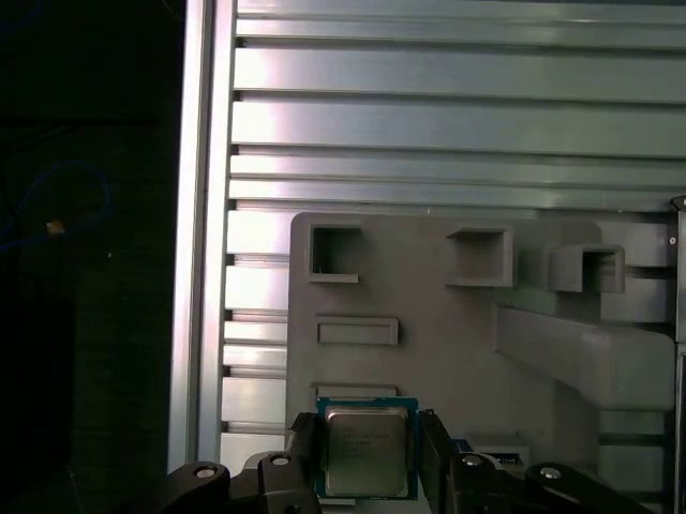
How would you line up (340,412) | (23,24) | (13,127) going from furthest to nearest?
(23,24) → (13,127) → (340,412)

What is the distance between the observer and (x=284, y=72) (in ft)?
1.010

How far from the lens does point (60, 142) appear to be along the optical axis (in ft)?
3.839

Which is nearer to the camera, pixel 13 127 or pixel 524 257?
pixel 524 257

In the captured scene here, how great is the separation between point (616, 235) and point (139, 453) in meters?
1.248

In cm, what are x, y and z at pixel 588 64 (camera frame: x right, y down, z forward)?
(17.9, -14.4, 30.5)

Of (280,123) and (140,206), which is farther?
(140,206)

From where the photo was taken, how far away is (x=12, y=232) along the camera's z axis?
116.3cm

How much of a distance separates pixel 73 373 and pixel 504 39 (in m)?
1.289

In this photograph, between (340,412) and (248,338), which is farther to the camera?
(248,338)

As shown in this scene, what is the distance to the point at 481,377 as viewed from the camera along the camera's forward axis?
0.293 metres

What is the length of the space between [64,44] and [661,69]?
1.424 metres

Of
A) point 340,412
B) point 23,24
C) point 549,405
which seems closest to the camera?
point 340,412

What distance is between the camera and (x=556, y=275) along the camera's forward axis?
0.277 m

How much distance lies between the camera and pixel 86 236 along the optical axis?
3.816ft

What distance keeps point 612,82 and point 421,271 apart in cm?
19.6

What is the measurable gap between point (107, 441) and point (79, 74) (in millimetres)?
1024

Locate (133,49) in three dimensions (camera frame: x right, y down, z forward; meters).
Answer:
(-0.589, -0.596, 1.176)

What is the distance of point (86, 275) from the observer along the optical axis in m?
1.159

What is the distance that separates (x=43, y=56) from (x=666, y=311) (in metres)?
1.521

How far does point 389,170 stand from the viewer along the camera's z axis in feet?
1.003

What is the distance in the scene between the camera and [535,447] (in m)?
0.292

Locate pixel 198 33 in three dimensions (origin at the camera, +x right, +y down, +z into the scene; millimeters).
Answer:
(-106, -168, 308)
